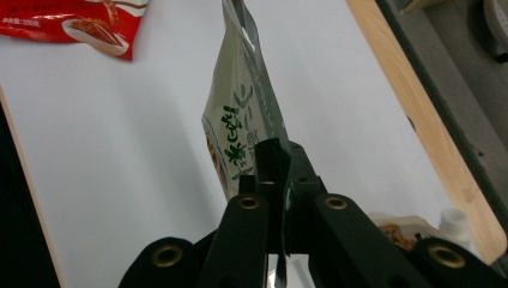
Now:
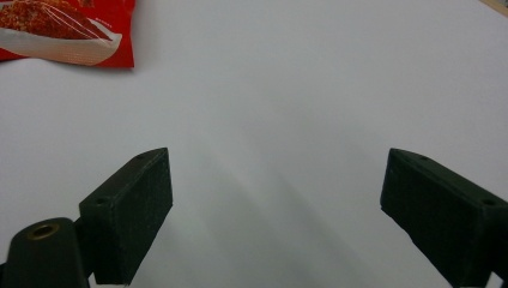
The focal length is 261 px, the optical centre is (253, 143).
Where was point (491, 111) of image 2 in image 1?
[319, 128]
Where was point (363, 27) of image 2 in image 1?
[275, 58]
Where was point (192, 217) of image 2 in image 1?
[141, 137]
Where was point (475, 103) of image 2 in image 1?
[312, 122]
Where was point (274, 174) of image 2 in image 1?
[183, 130]
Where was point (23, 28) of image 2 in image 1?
[83, 30]
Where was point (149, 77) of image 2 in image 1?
[139, 67]
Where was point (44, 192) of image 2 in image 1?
[86, 112]
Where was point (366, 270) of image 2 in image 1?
[204, 176]
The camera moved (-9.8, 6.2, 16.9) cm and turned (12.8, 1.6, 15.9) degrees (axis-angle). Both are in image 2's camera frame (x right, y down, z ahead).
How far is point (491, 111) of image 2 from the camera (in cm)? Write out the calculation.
Match in image 1: (319, 128)
Lens distortion: small
Without the rotation = (319, 128) rotated by (-12.8, -1.6, -15.9) degrees = (313, 169)
Disparity in x = 313 - 491 = -178 px
Pixels from centre = 313 - 253 = 60 px
Depth = (focal length × move right - pixels from centre × move ahead) / disparity = (261 × (-9.8) - 60 × 16.9) / (-178) = (-2557.8 - 1014) / (-178) = -3571.8 / (-178) = 20.1 cm
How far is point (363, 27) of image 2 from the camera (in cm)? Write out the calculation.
Match in image 1: (275, 58)
Lens distortion: small
Without the rotation = (275, 58) rotated by (-12.8, -1.6, -15.9) degrees = (252, 117)
Disparity in x = 252 - 363 = -111 px
Pixels from centre = 252 - 253 = -1 px
Depth = (focal length × move right - pixels from centre × move ahead) / disparity = (261 × (-9.8) - (-1) × 16.9) / (-111) = (-2557.8 - (-16.9)) / (-111) = -2540.9 / (-111) = 22.9 cm
